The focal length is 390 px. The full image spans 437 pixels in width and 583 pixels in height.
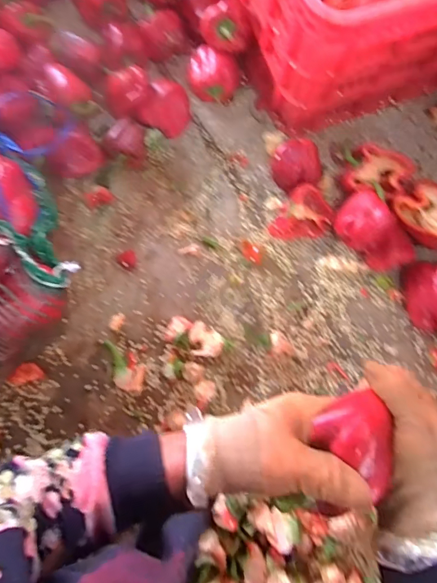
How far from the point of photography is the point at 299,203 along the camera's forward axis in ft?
1.911

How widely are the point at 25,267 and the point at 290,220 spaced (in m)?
0.382

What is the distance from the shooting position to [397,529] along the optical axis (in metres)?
0.371

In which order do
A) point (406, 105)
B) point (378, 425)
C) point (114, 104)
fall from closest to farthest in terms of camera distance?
point (378, 425) → point (114, 104) → point (406, 105)

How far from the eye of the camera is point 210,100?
0.600 meters

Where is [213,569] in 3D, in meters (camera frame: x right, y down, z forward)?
(-0.004, 0.325, 0.578)

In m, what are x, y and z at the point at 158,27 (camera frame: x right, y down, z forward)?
(-0.104, -0.447, 0.578)

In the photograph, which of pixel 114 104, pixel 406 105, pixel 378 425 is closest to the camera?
pixel 378 425

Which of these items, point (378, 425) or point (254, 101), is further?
point (254, 101)

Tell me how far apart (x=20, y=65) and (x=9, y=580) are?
23.89 inches

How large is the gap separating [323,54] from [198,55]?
253mm

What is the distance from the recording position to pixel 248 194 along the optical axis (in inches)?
24.50

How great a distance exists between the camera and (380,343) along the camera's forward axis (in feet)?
2.039

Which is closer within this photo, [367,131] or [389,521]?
[389,521]

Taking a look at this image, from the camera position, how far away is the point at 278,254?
2.030 ft

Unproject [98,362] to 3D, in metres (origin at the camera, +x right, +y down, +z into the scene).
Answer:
(-0.175, 0.093, 0.619)

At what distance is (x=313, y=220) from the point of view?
1.983ft

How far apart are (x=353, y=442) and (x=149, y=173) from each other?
46.9 cm

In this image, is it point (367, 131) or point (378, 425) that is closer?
point (378, 425)

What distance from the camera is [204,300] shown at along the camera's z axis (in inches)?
24.03

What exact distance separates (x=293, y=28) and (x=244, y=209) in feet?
0.917

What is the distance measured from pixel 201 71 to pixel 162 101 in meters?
0.083

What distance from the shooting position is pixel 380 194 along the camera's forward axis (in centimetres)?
56.8
